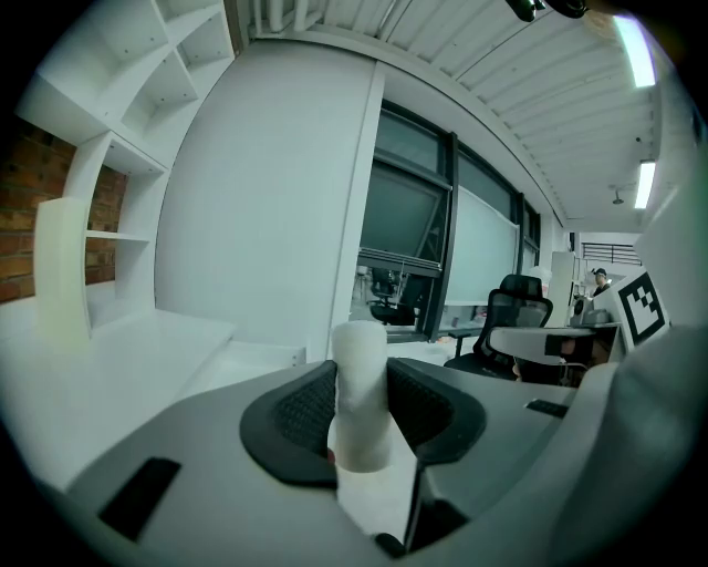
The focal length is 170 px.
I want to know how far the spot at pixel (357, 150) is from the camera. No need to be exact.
The camera is 77 cm from the spot at pixel (357, 150).
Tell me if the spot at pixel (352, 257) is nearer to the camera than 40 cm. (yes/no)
no
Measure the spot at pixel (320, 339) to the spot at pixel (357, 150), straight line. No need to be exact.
Around 106 cm.
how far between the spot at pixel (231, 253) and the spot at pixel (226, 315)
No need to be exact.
It's about 30 cm.
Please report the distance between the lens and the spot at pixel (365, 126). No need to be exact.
76 cm, roughly.
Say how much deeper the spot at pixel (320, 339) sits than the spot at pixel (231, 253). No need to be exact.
Approximately 20 cm.
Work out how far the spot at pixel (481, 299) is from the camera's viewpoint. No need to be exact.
Somewhere near 164 cm.
